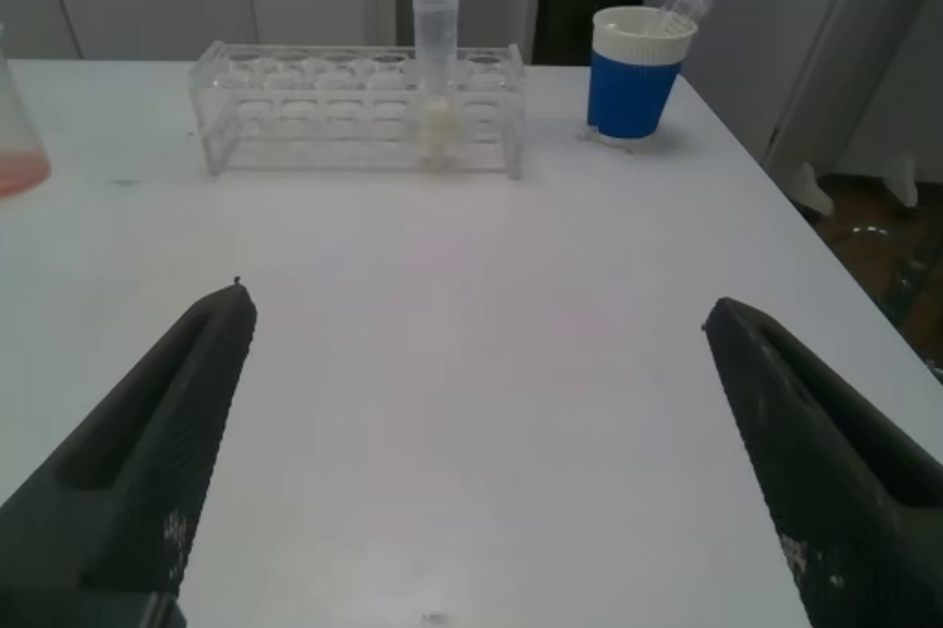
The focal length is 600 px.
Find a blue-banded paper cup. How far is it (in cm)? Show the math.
Position in the image: (638, 58)
Opposite edges: (592, 73), (675, 79)
Size in the image = √((675 − 592)² + (79 − 73)²) = 83 px
True size ≈ 6.2 cm
Distance from the camera = focal length × true size ÷ size in the image = 600 × 6.2 ÷ 83 = 44.8 cm
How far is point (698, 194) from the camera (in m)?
0.440
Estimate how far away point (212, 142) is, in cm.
44.9
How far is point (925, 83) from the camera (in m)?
1.598
